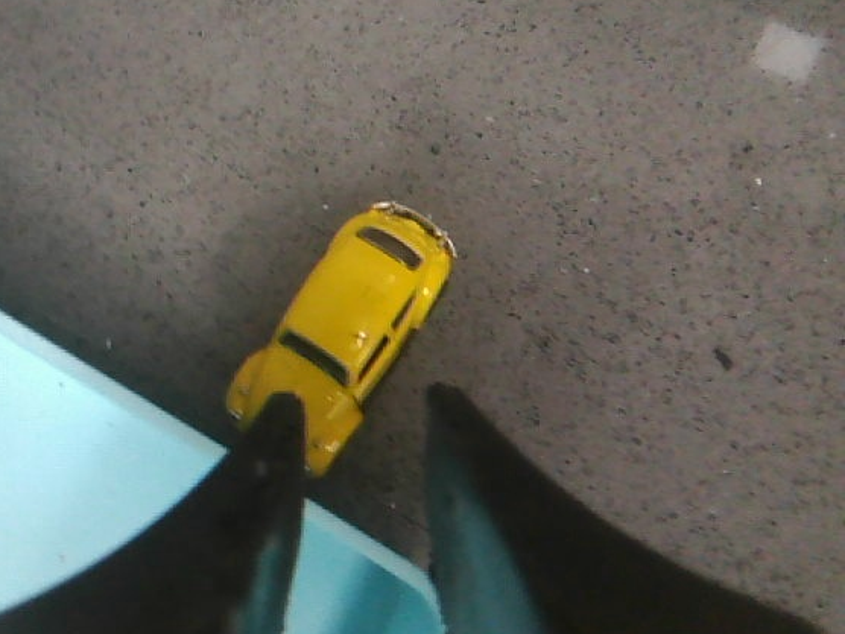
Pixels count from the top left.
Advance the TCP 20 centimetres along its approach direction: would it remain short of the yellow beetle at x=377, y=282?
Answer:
no
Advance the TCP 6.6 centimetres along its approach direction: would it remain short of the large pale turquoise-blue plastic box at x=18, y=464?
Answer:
yes
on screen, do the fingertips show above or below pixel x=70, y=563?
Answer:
above
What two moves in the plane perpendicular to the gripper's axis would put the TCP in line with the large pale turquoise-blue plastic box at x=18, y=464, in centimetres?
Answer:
left 12.3 / down 9.4
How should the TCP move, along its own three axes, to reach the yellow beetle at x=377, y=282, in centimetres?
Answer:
right 0.9 / down 2.5 / forward 14.7
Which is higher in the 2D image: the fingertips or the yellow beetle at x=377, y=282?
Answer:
the yellow beetle at x=377, y=282
